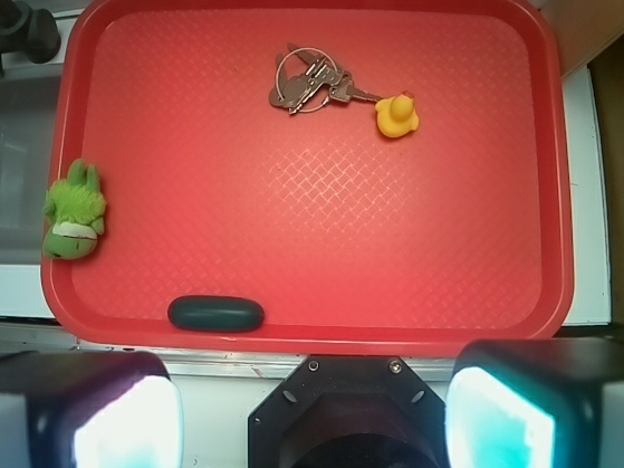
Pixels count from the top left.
depth of the surface at (373, 194) - 318 mm
range the surface at (143, 2) to the surface at (22, 58) - 141 mm
estimated 3D distance, the surface at (63, 193) to the surface at (191, 357) - 173 mm
distance between the surface at (375, 275) and the surface at (373, 194) - 69 mm
the surface at (22, 58) or the surface at (63, 193) in front - the surface at (63, 193)
distance camera to the surface at (370, 185) - 319 mm
distance from camera to the surface at (375, 275) - 310 mm
